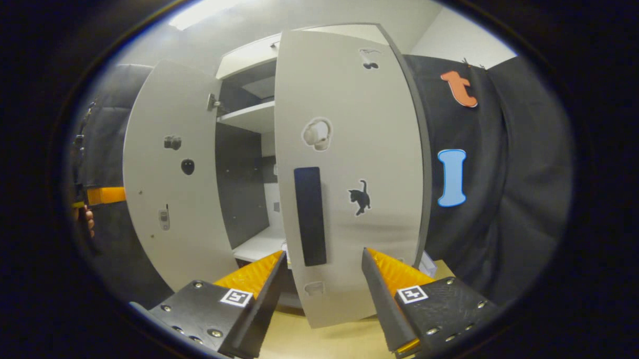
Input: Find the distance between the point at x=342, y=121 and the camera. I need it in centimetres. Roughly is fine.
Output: That's 24 cm.
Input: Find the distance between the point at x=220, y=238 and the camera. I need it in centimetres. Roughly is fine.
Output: That's 38 cm.
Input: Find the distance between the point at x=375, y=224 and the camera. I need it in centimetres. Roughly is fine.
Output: That's 26 cm.
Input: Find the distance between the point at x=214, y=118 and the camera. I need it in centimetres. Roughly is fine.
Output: That's 38 cm.
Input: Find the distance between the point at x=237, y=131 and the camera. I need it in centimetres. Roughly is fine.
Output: That's 50 cm.
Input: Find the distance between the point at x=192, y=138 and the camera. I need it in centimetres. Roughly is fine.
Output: That's 31 cm.
